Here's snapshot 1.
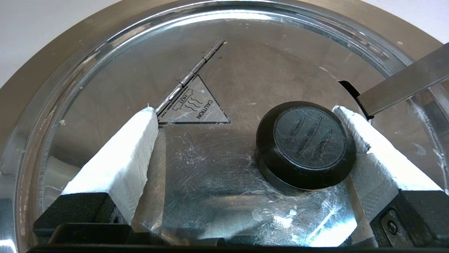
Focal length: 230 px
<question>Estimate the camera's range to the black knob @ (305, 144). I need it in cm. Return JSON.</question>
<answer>{"estimate_cm": 9.5}</answer>
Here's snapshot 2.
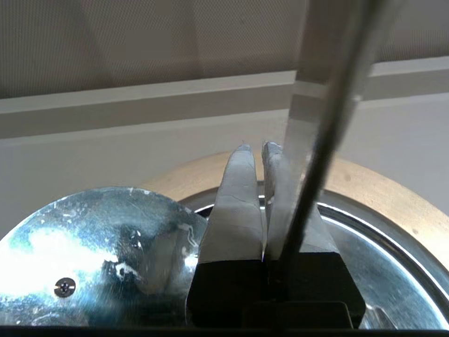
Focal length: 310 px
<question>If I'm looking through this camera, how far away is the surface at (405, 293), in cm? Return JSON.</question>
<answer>{"estimate_cm": 16.4}</answer>
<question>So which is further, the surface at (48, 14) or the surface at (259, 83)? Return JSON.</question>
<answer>{"estimate": "surface at (259, 83)"}</answer>
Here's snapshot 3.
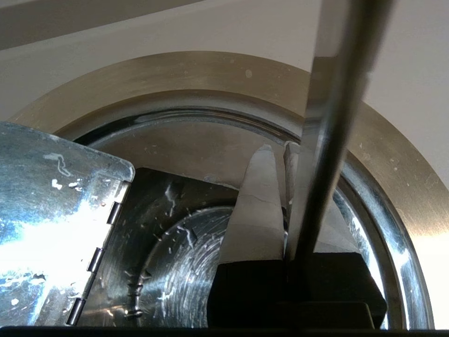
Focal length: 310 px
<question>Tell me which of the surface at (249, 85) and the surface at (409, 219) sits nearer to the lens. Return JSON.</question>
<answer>{"estimate": "surface at (409, 219)"}</answer>
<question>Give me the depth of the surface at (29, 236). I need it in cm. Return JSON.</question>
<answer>{"estimate_cm": 15.7}</answer>
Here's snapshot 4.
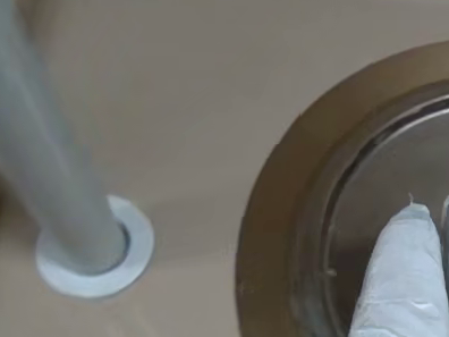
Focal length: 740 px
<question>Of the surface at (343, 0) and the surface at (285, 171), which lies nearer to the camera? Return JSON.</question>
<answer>{"estimate": "surface at (285, 171)"}</answer>
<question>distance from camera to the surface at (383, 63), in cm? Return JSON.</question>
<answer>{"estimate_cm": 43.3}</answer>
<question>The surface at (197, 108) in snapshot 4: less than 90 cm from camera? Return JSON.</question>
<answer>{"estimate": true}</answer>
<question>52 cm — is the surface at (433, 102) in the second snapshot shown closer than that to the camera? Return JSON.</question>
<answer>{"estimate": true}</answer>
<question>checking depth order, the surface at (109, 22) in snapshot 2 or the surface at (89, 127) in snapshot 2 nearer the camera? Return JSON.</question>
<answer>{"estimate": "surface at (109, 22) in snapshot 2"}</answer>
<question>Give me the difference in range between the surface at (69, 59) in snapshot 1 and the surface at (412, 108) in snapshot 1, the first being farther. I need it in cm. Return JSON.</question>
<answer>{"estimate_cm": 2.0}</answer>
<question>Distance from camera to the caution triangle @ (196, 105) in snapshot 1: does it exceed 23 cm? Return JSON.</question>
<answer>{"estimate": false}</answer>
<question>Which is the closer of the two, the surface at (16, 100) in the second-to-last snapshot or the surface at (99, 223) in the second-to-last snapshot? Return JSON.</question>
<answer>{"estimate": "surface at (99, 223) in the second-to-last snapshot"}</answer>
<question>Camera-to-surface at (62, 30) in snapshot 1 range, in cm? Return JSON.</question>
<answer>{"estimate_cm": 17.1}</answer>
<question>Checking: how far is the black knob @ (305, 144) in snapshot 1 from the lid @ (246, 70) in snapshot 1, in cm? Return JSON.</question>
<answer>{"estimate_cm": 7.0}</answer>
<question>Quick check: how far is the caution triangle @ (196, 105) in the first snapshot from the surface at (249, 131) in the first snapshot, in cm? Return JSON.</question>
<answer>{"estimate_cm": 3.4}</answer>
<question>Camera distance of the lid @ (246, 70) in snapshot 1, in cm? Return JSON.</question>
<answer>{"estimate_cm": 14.6}</answer>
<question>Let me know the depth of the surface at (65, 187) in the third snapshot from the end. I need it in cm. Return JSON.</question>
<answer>{"estimate_cm": 22.3}</answer>
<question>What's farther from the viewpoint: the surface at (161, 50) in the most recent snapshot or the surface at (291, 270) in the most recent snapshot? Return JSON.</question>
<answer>{"estimate": "surface at (161, 50) in the most recent snapshot"}</answer>
